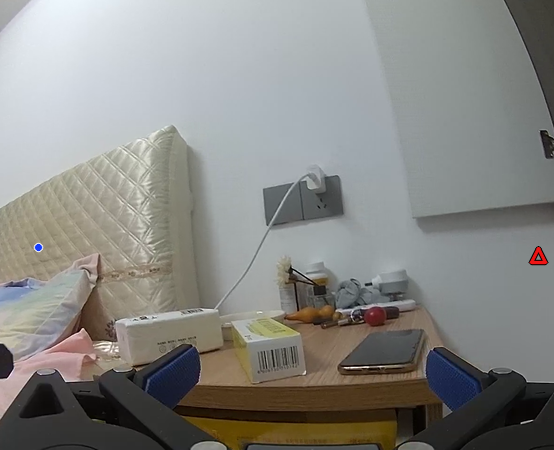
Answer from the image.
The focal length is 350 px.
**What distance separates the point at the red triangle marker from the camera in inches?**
22.6

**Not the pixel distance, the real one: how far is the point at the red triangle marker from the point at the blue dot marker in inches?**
50.6

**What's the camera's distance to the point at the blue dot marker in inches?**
34.6

